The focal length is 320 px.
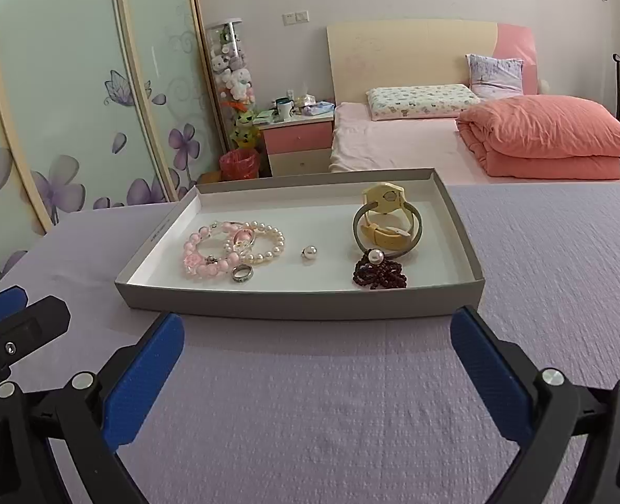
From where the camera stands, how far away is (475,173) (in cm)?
104.6

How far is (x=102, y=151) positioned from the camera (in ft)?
3.734

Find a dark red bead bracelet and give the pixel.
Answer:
(378, 273)

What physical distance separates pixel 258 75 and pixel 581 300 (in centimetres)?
227.7

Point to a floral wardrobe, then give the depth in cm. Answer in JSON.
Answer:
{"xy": [58, 88], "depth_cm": 82.8}

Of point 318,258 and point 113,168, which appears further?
point 113,168

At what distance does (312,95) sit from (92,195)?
5.169 feet

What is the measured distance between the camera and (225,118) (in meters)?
2.043

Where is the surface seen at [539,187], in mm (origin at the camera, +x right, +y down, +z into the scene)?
(322, -83, 361)

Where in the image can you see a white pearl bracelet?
(269,239)

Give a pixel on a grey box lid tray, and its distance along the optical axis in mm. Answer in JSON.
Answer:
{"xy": [303, 307], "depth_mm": 243}

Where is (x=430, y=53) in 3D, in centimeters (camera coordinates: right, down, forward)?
(78.6, -127.2, 169.2)

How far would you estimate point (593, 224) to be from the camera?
0.277 m

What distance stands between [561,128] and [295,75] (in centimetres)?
172.4

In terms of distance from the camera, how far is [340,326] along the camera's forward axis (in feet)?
0.812

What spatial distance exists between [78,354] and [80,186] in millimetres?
1100

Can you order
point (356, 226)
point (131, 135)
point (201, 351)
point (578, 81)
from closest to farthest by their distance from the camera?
point (201, 351) < point (356, 226) < point (131, 135) < point (578, 81)

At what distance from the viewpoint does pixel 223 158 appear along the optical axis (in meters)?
2.023

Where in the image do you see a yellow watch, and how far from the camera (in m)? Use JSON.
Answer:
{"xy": [386, 207], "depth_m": 0.351}

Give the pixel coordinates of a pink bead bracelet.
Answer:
(198, 252)

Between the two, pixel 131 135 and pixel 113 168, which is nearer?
pixel 113 168

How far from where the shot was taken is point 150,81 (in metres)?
1.379

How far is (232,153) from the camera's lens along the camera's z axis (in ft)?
6.782
